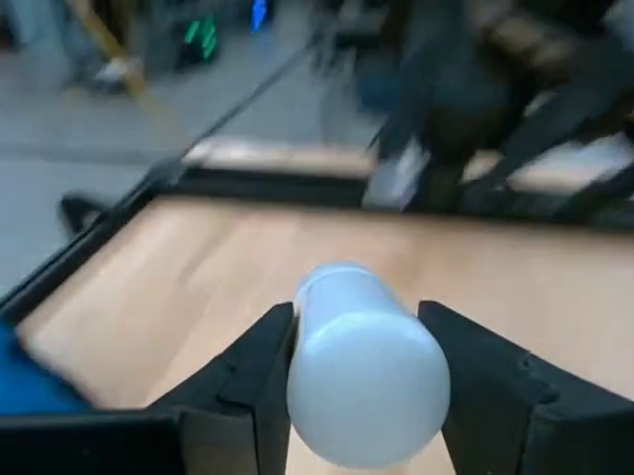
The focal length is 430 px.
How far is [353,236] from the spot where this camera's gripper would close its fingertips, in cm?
36.7

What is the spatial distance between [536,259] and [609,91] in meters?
0.306

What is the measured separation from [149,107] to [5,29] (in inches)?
122.69

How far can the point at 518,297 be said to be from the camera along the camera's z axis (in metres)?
0.382

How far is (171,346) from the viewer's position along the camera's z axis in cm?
35.8

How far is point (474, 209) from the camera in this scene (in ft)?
1.593

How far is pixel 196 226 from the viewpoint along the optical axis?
51.0cm

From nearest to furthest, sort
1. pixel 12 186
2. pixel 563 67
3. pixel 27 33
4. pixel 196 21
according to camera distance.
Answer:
pixel 563 67 → pixel 12 186 → pixel 196 21 → pixel 27 33

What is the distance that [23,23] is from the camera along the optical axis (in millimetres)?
4866

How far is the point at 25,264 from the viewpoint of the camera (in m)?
1.905

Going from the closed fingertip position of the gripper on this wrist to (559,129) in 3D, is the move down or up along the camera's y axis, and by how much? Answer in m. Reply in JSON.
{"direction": "up", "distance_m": 0.060}

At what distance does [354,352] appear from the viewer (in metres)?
0.076

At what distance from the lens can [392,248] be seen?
1.483ft

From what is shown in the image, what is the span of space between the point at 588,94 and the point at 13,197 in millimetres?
2982

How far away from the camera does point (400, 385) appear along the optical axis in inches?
3.00

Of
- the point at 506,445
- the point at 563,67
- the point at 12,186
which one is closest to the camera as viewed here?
the point at 506,445

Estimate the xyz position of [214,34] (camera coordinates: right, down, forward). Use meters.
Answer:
(-1.147, -2.271, 4.795)

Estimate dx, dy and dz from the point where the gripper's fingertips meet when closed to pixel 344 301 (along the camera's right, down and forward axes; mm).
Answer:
(-5, -7, -21)

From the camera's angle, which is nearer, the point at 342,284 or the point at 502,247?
the point at 342,284

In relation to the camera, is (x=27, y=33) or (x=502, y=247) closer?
(x=502, y=247)

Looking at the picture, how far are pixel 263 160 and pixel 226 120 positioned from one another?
2.883 metres

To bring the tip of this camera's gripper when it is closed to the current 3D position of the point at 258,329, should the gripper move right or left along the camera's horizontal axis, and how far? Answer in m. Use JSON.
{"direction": "left", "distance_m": 0.023}

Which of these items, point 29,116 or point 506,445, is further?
point 29,116

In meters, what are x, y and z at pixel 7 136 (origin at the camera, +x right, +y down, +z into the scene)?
(-2.397, -0.781, 3.294)

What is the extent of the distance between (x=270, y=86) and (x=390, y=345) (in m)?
4.157

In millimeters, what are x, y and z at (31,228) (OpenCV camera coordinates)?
(-1464, -44, 2178)

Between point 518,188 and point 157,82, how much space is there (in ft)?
14.729
